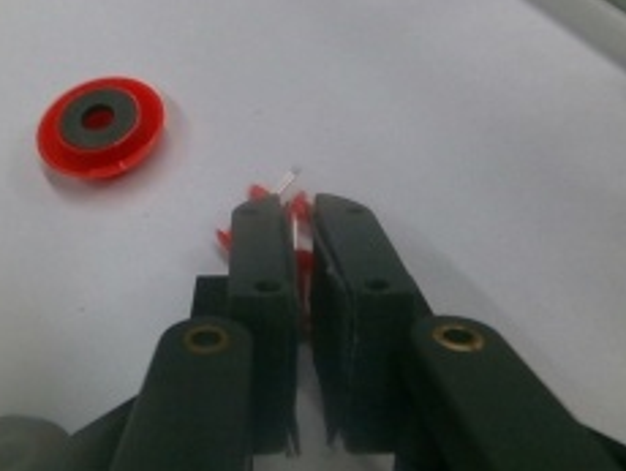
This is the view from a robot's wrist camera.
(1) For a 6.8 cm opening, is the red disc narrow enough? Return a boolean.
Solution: True
